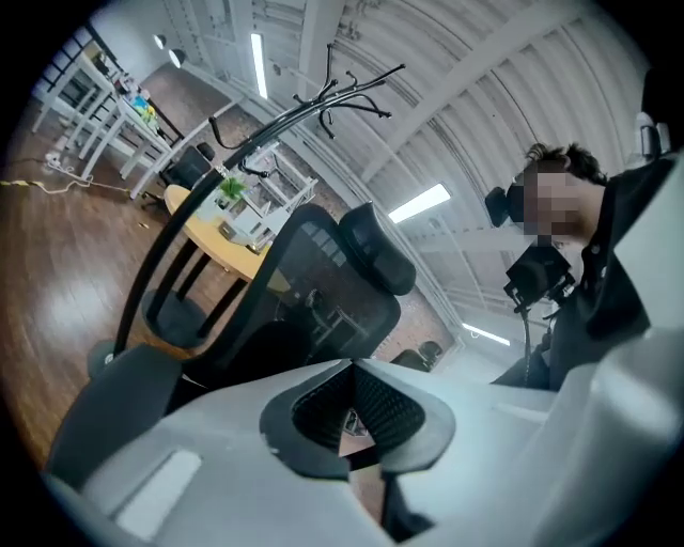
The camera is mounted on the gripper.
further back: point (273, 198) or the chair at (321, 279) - Point (273, 198)
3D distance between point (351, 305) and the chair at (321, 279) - 0.13 meters
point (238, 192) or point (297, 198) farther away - Point (297, 198)
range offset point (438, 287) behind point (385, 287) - 2.64 meters
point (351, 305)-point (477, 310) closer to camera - Point (351, 305)
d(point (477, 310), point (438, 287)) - 1.10 meters
